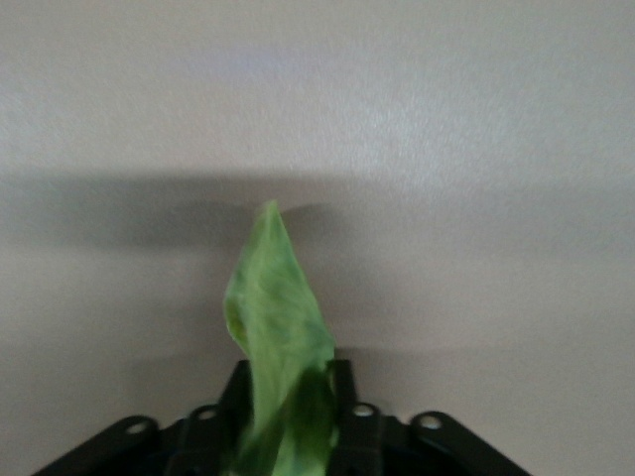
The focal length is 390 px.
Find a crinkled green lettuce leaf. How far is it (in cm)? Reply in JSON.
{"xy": [272, 311], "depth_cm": 12.9}
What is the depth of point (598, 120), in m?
0.149
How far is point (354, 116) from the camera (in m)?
0.146
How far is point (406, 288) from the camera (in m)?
0.157
